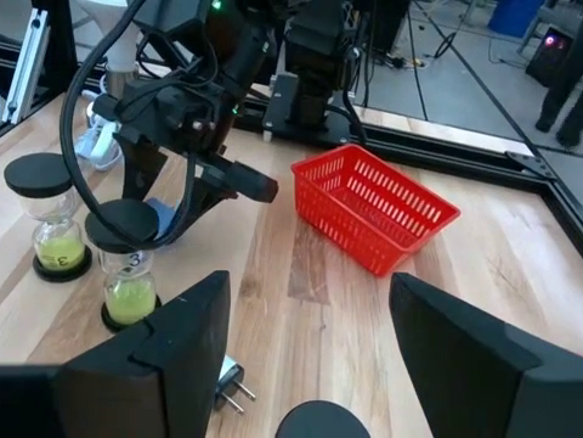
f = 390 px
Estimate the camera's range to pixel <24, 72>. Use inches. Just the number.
19.1

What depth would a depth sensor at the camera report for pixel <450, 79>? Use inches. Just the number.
150.6

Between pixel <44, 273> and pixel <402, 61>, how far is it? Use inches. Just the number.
161.3

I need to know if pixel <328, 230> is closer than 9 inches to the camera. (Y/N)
N

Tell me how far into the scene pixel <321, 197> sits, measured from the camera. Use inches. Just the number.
16.1

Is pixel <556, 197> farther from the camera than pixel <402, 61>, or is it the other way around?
pixel <402, 61>

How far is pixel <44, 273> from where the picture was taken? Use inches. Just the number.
12.5

